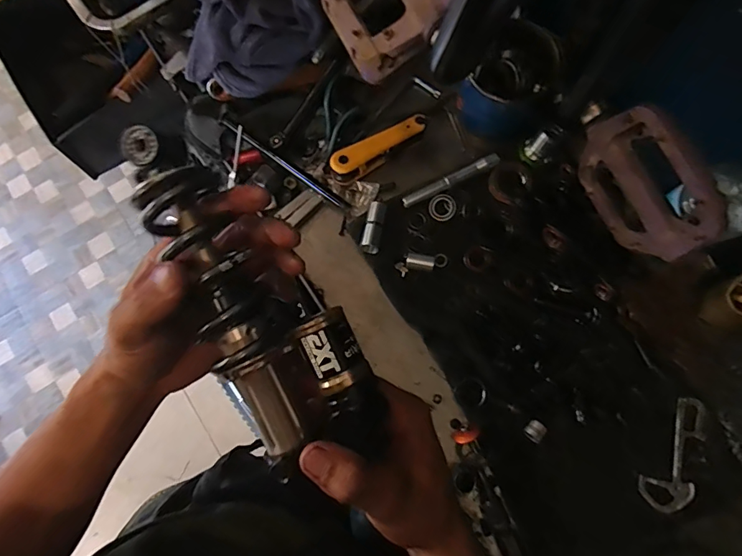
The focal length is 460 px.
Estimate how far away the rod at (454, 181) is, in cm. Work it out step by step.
Opposite edges: (402, 205), (499, 157)
Actual span across the line of sight: about 13.3 cm
Apparent span = sqrt((499 - 402)^2 + (205 - 157)^2) = 108 px
Depth = focal length * actual span / apparent span = 460 * 13.3 / 108 = 56.6 cm
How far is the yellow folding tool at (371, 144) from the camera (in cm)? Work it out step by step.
Opposite edges: (330, 168), (425, 123)
Actual span across the line of sight: about 12.7 cm
Apparent span = sqrt((425 - 330)^2 + (168 - 123)^2) = 105 px
Depth = focal length * actual span / apparent span = 460 * 12.7 / 105 = 55.6 cm
